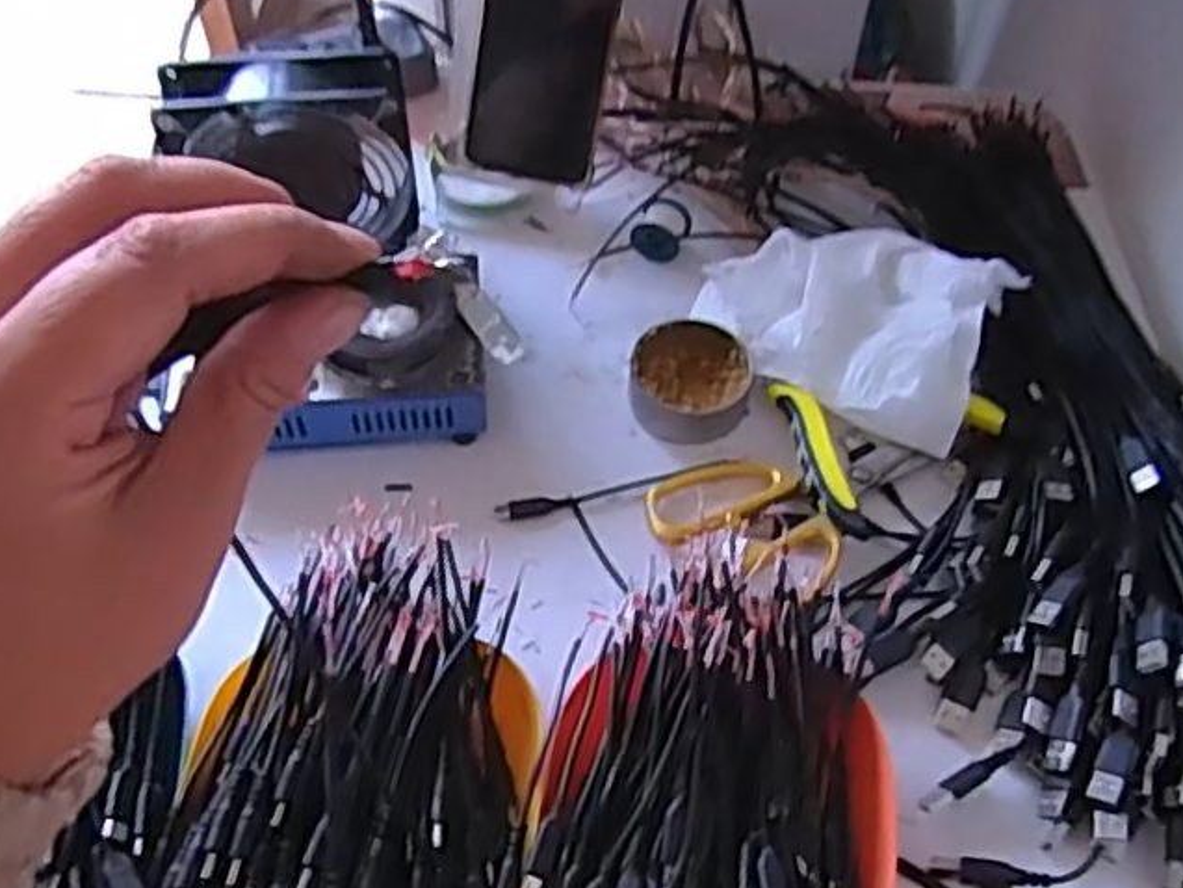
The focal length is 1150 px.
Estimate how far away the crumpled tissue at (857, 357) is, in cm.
61.2
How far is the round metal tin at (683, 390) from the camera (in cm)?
60.3
